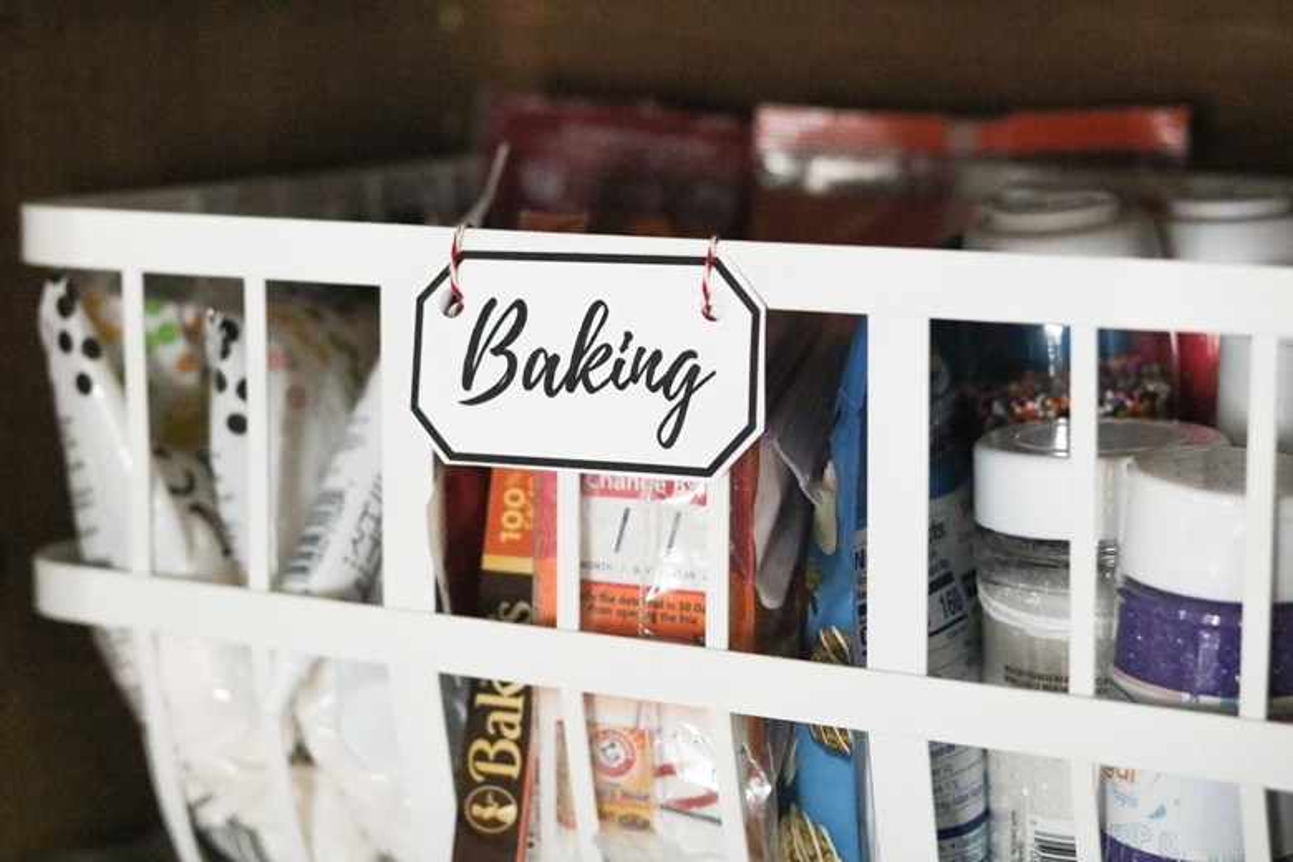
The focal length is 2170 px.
Input: i need the depth for the jar with white lid at (1045, 594)
I need it in millimeters. Leave out the unit.
Output: 571
Input: i need the depth for the red packaging at (927, 164)
I need it in millimeters. Leave out the unit.
Output: 839
Input: i need the depth for the white metal bar at (411, 577)
I need it in millimeters. Leave out the unit.
Output: 602
Input: i need the depth for the sprinkle jar at (1045, 347)
I need it in millimeters. Leave out the unit.
Output: 650
Input: i need the depth for the bag of baking supplies at (670, 607)
I need it in millimeters. Leave out the unit.
Output: 591
Input: i need the depth for the white plastic lid at (1045, 473)
I need it in millimeters. Leave out the unit.
Output: 560
Input: Estimate the real-world distance between the white metal bar at (411, 577) and the white plastic lid at (1045, 473). I need it in millimeters. Leave out the unit.
Output: 175
Input: Let's figure out how wide the white metal bar at (411, 577) is. I need it in millimeters. Leave out the unit.
Output: 17
